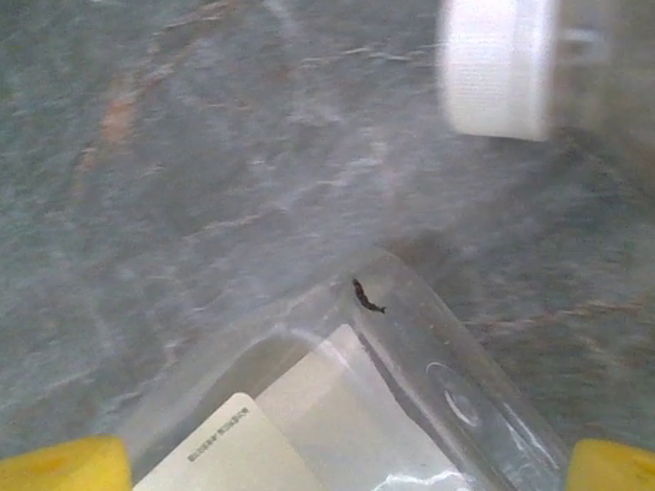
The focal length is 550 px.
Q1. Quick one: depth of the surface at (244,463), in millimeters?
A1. Roughly 102mm.

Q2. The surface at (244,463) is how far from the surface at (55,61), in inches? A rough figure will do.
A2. 6in or so.

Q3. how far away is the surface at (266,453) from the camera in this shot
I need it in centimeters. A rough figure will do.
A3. Its depth is about 10cm.

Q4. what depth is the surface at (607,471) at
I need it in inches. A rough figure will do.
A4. About 3in.

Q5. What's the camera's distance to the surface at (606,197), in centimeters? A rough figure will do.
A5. It's 12cm away.

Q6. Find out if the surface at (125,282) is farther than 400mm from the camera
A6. no

